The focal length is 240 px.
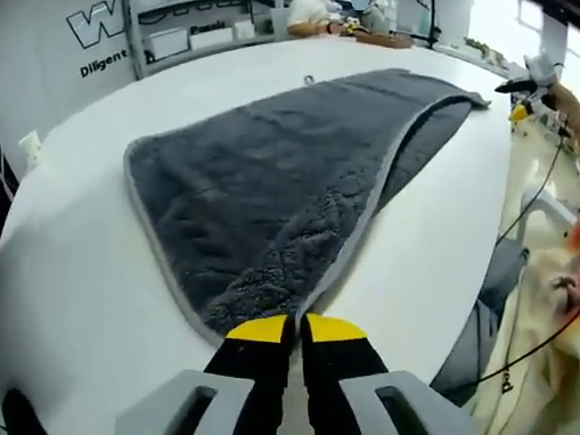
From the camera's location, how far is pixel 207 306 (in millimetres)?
132

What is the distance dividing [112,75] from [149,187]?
8.487 ft

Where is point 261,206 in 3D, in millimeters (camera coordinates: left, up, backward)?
(22, 8, -183)

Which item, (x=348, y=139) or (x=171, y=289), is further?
(x=348, y=139)

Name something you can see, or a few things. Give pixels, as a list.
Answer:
- white counter (73, 278)

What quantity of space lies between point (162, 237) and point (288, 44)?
1.17 m

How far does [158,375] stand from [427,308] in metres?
0.17

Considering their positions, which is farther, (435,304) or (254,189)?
(254,189)

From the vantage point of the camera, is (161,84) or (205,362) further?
(161,84)

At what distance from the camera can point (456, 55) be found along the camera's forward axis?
1.92 m

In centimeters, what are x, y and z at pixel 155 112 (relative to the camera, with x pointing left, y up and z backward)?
(27.0, 20.7, -39.5)

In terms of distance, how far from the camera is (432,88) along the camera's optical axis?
1.390 ft

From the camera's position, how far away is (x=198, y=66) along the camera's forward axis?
0.71 metres

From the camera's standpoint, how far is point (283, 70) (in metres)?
0.53

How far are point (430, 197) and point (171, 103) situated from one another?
49.4cm

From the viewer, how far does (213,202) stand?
19.1 cm

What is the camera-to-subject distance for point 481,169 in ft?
0.73

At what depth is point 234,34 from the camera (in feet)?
6.66
